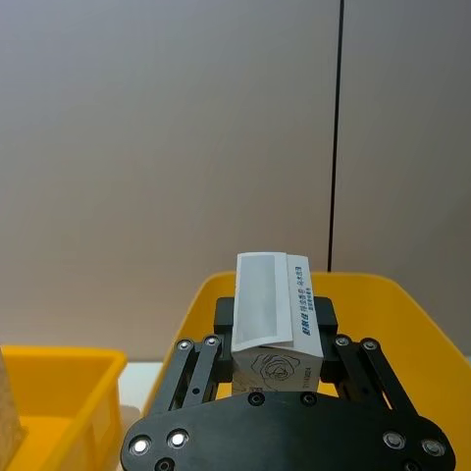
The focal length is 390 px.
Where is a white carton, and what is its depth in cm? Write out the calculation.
Pixel: (276, 343)
Opposite edges: (234, 323), (316, 320)
Size in pixels = √((316 − 234)² + (323 − 320)²) = 82 px
Physical size ≈ 3.3 cm
Distance = focal length × physical size ÷ size in pixels = 390 × 3.3 ÷ 82 = 15.7 cm
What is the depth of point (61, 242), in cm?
43.0
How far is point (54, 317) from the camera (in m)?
0.454
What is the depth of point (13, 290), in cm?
44.4
